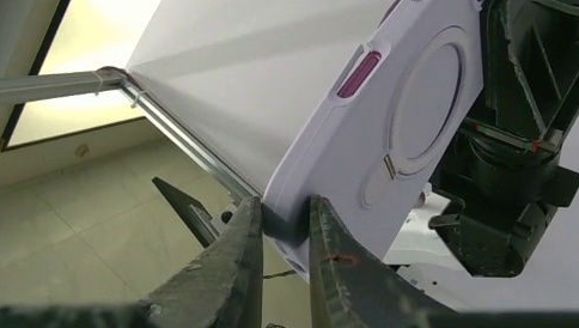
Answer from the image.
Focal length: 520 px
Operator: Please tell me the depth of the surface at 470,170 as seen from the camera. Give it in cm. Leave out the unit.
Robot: 36.2
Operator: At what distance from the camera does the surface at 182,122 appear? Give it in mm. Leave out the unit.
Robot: 972
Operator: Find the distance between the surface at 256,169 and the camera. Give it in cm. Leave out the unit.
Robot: 93.0
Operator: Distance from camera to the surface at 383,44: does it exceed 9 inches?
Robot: no
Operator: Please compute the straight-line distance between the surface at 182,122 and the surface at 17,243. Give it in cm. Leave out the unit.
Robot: 269.0
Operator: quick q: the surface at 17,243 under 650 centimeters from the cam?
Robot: yes
